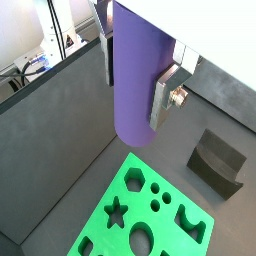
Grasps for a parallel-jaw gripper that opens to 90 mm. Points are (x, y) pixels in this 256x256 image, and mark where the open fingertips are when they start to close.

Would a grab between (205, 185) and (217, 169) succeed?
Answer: Yes

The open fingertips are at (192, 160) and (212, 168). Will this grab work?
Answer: No

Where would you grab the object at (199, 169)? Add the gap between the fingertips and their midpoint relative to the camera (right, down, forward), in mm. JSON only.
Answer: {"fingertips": [[206, 185], [227, 175]], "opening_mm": 65, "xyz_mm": [240, 100, 403]}

